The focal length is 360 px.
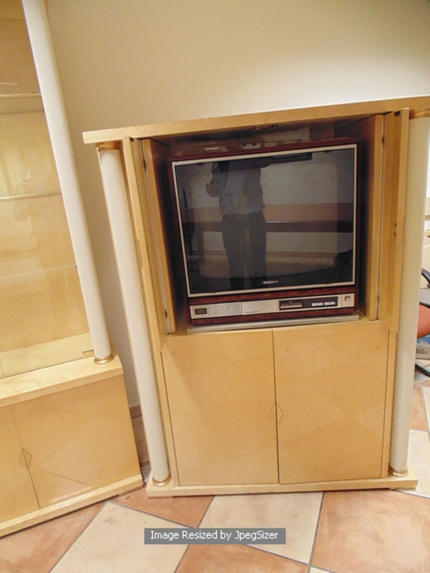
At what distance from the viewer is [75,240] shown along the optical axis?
1.35 meters

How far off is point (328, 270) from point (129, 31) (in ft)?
4.36

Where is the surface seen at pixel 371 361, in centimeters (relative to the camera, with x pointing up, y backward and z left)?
(-26, -126, -54)

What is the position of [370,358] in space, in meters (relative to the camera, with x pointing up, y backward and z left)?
(-0.25, -1.26, -0.54)

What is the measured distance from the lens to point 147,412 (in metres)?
1.36

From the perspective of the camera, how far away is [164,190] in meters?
1.31

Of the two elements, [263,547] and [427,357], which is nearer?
[263,547]

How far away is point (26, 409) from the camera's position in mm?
1312

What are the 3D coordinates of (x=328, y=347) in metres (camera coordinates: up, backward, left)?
(-0.21, -1.25, -0.39)

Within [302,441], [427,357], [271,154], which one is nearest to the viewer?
[271,154]

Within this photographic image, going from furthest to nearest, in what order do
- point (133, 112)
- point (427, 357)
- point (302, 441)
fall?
point (427, 357) > point (133, 112) > point (302, 441)

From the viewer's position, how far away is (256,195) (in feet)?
3.77

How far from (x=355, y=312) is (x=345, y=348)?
132mm

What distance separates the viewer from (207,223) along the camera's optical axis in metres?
1.17

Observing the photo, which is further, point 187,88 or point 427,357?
point 427,357

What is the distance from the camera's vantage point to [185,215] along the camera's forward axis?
1.17m

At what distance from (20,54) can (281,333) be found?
1362 mm

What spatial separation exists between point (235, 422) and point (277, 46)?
170 cm

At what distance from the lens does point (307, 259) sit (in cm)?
120

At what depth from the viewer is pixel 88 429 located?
1410mm

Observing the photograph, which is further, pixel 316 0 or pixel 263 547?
pixel 316 0

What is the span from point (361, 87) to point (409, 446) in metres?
1.77

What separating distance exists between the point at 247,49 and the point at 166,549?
6.83 ft
